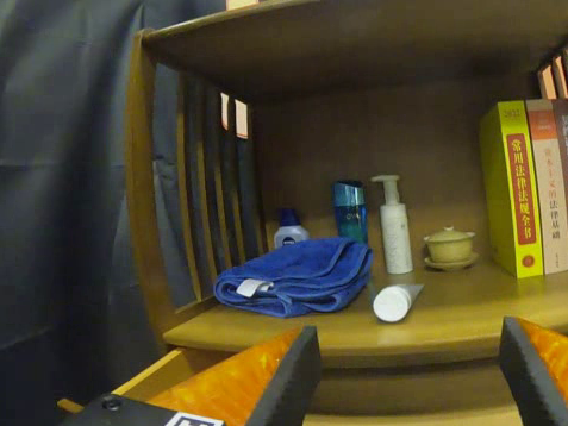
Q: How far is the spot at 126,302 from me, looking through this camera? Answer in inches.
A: roughly 42.3 in
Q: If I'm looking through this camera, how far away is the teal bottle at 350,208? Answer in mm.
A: roughly 759 mm
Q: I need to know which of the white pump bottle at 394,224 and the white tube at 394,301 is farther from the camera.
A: the white pump bottle
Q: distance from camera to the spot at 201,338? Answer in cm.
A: roughly 49.7 cm
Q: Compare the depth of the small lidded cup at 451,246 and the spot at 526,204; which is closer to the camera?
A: the spot at 526,204
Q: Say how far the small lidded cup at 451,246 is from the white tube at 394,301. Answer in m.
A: roughly 0.255 m
